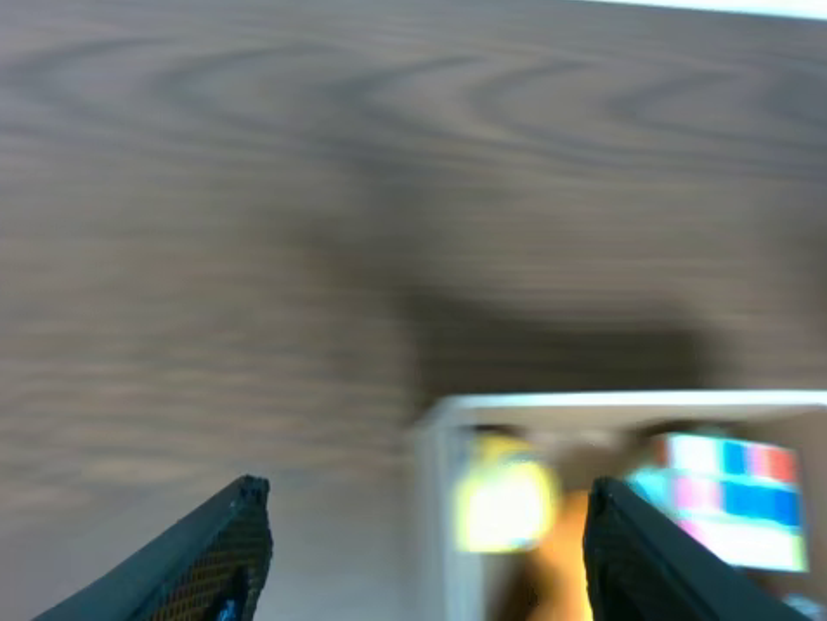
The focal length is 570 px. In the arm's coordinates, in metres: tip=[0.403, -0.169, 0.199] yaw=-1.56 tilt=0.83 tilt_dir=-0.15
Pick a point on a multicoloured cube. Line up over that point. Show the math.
Multicoloured cube: pixel (720, 483)
Spot straight below the gripper: (342, 518)
Error right in the picture: about 0.170 m
Error up in the picture: about 0.016 m
Picture right, in the arm's axes = (cos(yaw), sin(yaw)) = (cos(-1.56), sin(-1.56)) = (0.011, -1.000)
Picture up, in the arm's axes = (-sin(yaw), cos(yaw)) = (1.000, 0.011)
Move = error right * picture right + error up * picture up = 0.170 * (0.011, -1.000) + 0.016 * (1.000, 0.011) = (0.018, -0.170) m
Goal = tip + move = (0.403, -0.169) + (0.018, -0.170) = (0.421, -0.339) m
Distance to move = sqrt(0.018^2 + (-0.170)^2) = 0.171 m
Lined up before moving (within 0.02 m)? 0.171 >= 0.02, so no
